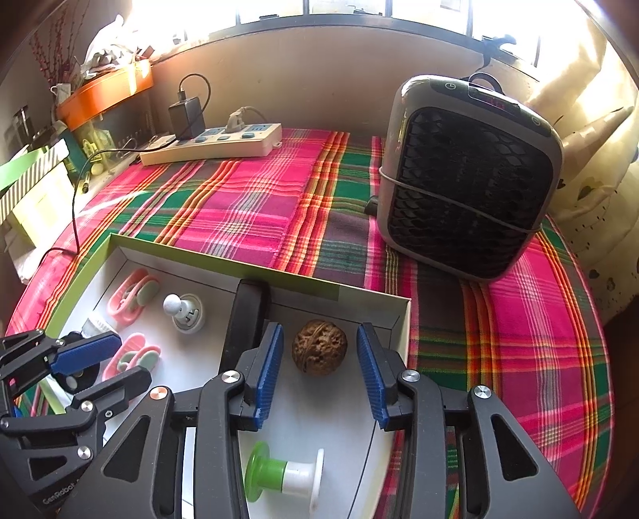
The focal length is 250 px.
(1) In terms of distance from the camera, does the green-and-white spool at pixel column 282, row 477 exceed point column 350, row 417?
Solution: No
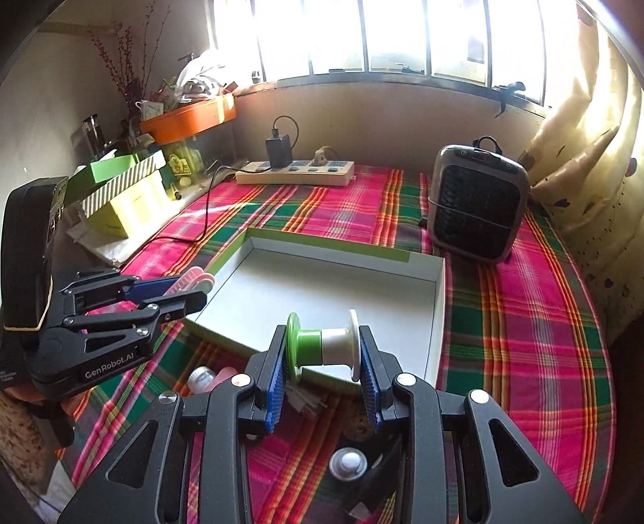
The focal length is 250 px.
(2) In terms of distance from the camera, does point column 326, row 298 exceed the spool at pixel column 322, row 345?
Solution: Yes
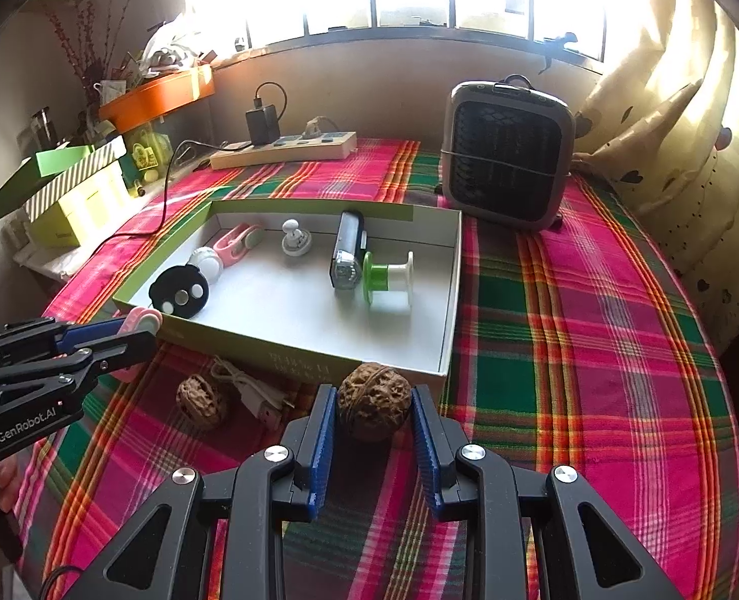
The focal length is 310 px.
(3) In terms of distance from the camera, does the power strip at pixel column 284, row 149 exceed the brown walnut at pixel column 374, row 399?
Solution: Yes
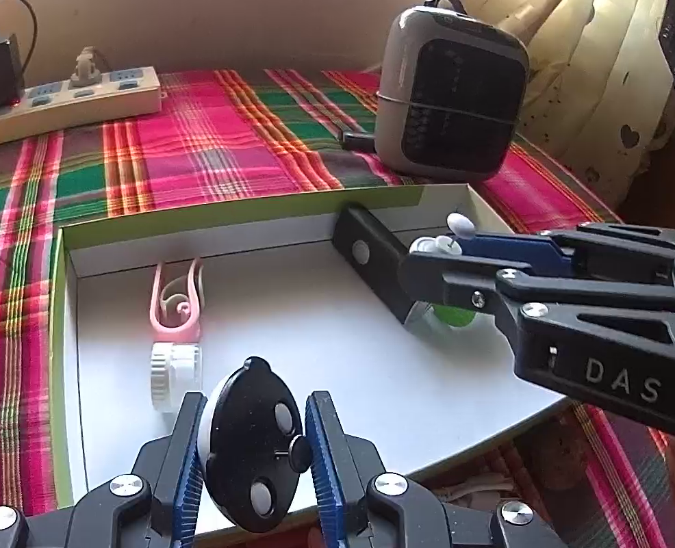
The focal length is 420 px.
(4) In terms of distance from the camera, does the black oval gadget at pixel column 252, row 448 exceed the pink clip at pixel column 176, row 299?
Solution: No
